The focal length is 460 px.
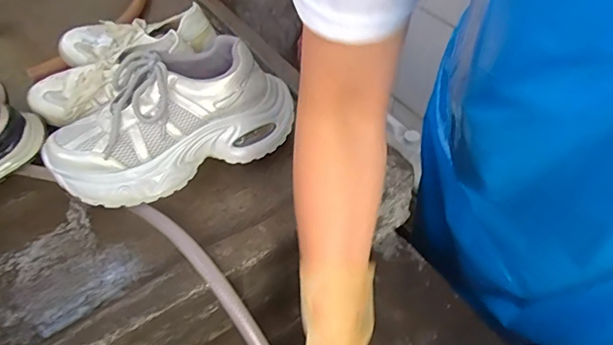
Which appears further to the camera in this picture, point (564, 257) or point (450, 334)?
point (450, 334)

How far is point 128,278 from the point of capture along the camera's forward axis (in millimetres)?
466

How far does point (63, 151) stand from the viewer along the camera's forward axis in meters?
0.481

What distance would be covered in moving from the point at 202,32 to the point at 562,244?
536 millimetres

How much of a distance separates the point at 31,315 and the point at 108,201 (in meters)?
0.129

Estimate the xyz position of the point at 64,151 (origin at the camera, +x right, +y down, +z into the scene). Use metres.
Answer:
(-0.252, -0.021, 0.481)

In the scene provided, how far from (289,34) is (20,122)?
100.1 cm

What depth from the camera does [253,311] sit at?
49.6 centimetres

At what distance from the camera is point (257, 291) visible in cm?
48.4

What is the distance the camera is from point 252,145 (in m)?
0.536

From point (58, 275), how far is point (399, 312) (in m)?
0.377

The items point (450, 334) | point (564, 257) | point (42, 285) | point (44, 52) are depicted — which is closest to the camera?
point (564, 257)

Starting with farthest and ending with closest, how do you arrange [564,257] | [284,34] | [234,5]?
1. [284,34]
2. [234,5]
3. [564,257]

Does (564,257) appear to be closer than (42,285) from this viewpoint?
Yes

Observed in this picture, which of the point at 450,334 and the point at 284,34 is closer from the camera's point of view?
the point at 450,334

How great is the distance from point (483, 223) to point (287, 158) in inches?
9.47

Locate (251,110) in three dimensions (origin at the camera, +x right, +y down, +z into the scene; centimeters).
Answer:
(-6.3, -7.0, 52.6)

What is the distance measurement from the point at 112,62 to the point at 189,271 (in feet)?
1.113

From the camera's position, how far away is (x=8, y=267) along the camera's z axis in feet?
1.661

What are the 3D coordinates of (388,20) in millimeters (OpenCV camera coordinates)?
(45, -84, 256)

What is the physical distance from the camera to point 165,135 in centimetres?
49.1

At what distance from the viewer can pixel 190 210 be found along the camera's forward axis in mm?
520

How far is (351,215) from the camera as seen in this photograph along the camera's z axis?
1.155ft
